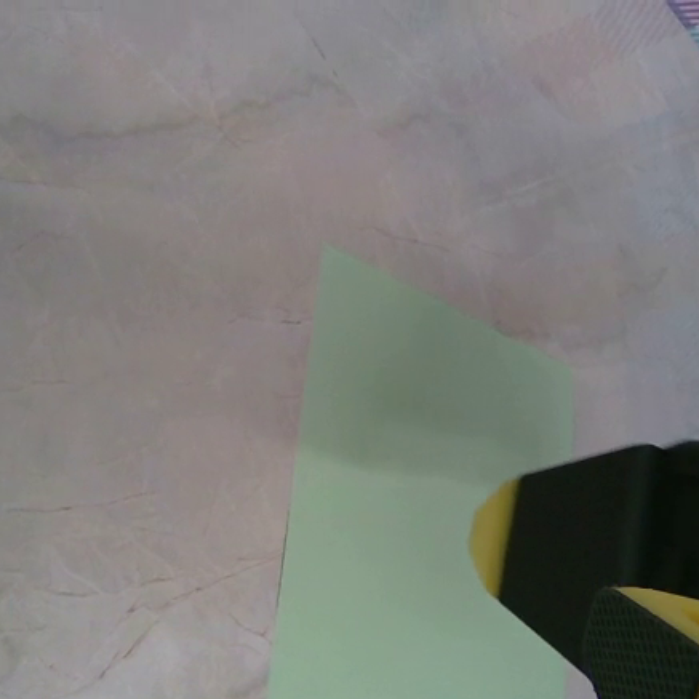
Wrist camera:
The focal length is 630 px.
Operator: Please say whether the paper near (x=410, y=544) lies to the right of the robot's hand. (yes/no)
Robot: yes
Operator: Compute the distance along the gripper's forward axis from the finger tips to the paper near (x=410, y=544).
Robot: 13.5 cm
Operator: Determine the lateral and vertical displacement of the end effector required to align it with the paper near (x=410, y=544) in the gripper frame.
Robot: 5.6 cm right / 9.9 cm down
